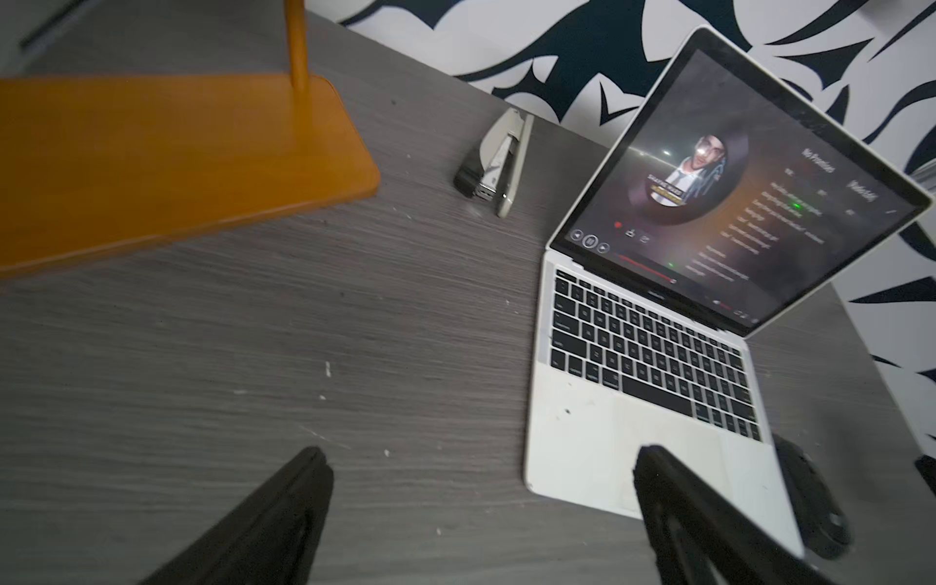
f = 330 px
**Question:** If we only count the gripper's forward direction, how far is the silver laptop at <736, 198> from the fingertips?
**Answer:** 24.6 cm

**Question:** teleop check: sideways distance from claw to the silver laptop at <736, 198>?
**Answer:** 24.4 cm right

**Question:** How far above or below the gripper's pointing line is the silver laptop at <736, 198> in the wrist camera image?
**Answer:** 1.4 cm up

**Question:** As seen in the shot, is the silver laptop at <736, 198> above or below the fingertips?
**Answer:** above

